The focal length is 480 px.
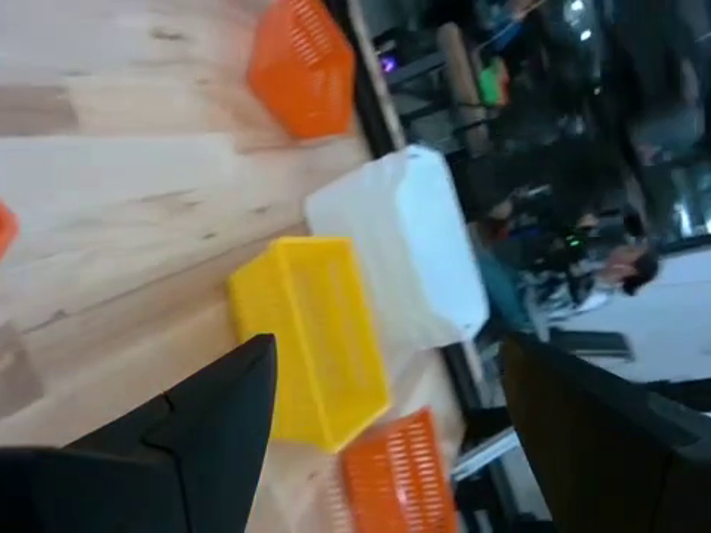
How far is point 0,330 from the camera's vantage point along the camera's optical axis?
0.218 m

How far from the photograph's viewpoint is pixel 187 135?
36.7cm

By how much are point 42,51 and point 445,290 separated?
369 millimetres

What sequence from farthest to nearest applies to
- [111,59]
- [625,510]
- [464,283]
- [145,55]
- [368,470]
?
1. [464,283]
2. [368,470]
3. [145,55]
4. [111,59]
5. [625,510]

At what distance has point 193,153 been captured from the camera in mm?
369

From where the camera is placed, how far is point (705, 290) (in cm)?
367.0

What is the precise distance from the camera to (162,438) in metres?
0.060

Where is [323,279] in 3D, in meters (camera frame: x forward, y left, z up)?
(0.431, 0.029, -0.011)

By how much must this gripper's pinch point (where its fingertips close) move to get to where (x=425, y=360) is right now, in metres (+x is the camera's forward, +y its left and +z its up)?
(0.584, -0.093, -0.116)

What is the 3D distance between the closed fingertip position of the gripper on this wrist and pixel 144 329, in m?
0.226

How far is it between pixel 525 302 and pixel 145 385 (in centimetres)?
212.3

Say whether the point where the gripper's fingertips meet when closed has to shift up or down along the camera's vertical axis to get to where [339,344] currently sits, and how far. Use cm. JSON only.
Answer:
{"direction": "down", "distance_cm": 4.9}

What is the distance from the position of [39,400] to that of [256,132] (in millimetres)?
306

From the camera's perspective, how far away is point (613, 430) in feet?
0.220

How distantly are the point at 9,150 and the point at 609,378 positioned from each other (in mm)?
286

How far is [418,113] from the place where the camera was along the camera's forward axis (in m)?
2.784

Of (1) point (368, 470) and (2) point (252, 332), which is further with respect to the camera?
(1) point (368, 470)

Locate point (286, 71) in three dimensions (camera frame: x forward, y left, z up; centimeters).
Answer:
(44.2, 6.4, 18.0)

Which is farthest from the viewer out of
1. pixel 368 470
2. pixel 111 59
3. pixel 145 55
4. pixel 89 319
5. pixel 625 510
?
pixel 368 470

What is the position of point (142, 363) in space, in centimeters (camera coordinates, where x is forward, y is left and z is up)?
(28.2, 12.7, -5.8)

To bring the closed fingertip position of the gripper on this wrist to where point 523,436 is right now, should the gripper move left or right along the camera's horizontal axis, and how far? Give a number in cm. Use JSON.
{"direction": "right", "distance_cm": 2.5}

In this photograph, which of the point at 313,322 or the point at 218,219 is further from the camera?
the point at 313,322

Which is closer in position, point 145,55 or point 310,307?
point 145,55

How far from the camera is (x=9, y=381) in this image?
216 mm

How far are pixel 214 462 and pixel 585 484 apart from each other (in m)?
0.057

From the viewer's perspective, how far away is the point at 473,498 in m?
0.778

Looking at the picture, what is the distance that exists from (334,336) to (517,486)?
567 mm
